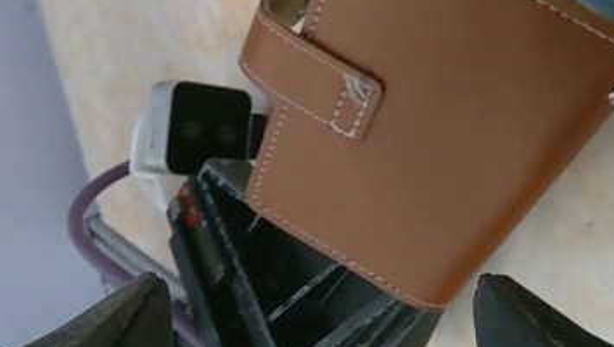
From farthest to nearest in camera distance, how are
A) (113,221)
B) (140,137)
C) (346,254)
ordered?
(113,221) > (140,137) > (346,254)

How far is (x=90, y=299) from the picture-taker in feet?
2.538

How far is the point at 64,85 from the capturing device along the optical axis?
672mm

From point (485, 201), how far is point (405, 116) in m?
0.031

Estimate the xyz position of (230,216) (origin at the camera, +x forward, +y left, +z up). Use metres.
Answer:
(0.289, 0.029, -0.017)

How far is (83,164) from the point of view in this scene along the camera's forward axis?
731mm

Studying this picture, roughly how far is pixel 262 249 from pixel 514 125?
5.04 inches

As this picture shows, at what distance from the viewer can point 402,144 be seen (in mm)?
202

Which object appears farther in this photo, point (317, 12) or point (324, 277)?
point (324, 277)

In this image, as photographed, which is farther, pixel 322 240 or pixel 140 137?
pixel 140 137

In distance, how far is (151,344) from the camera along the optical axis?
13.2 cm

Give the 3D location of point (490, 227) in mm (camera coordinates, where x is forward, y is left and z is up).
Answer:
(199, -49, -14)

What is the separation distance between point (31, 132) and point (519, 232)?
22.04 inches

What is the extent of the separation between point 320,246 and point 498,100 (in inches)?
3.09

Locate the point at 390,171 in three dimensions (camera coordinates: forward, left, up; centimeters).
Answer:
(20.7, -2.3, 0.0)

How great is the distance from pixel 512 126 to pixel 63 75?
55.8cm

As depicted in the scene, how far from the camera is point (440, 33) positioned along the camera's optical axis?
183 millimetres

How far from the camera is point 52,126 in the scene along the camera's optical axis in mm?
709

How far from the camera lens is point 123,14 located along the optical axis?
49.4 centimetres

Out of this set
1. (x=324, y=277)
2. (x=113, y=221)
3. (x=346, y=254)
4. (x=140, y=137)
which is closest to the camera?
(x=346, y=254)

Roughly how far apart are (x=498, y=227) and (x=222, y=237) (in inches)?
4.76

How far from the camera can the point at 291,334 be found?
260 millimetres

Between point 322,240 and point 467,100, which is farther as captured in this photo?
point 322,240
